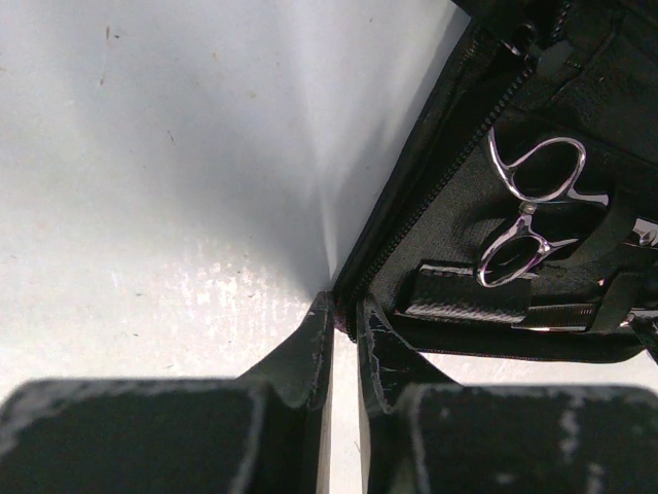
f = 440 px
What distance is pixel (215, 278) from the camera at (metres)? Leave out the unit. 0.133
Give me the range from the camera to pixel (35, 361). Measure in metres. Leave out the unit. 0.134
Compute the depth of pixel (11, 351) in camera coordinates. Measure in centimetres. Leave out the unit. 13.0
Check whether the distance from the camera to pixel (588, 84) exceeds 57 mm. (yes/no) yes
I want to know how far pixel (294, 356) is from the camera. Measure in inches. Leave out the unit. 3.6
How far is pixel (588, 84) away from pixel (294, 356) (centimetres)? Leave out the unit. 10.4
